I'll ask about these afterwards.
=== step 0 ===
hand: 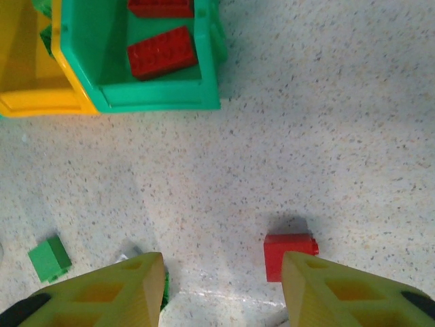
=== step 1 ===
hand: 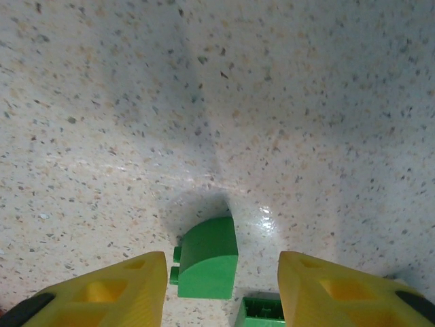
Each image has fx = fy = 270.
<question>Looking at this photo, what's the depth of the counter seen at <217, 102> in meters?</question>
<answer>0.130 m</answer>
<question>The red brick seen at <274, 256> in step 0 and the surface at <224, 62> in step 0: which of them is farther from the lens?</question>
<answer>The surface at <224, 62> in step 0</answer>
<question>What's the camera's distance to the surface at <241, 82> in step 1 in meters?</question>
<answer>0.126 m</answer>
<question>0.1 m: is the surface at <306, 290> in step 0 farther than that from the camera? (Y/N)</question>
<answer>N</answer>
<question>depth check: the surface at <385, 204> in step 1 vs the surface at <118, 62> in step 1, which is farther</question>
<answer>The surface at <385, 204> in step 1</answer>
